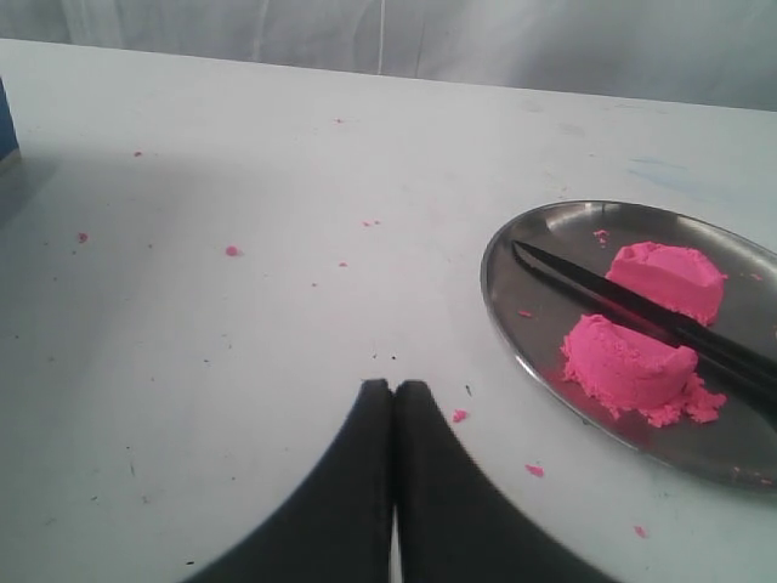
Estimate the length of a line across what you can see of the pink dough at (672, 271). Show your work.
True size ≈ 4.0 cm
Endpoints: (657, 303), (684, 248)
Apparent size = √((684 − 657)² + (303 − 248)²) = 61 px
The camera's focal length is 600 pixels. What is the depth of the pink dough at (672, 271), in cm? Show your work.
Distance = focal length × true size ÷ apparent size = 600 × 4.0 ÷ 61 = 39.3 cm
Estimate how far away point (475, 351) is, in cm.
37.2
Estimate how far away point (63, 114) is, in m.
0.559
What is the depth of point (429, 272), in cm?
43.6
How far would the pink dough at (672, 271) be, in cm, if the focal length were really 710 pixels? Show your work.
Distance = focal length × true size ÷ apparent size = 710 × 4.0 ÷ 61 = 46.6 cm
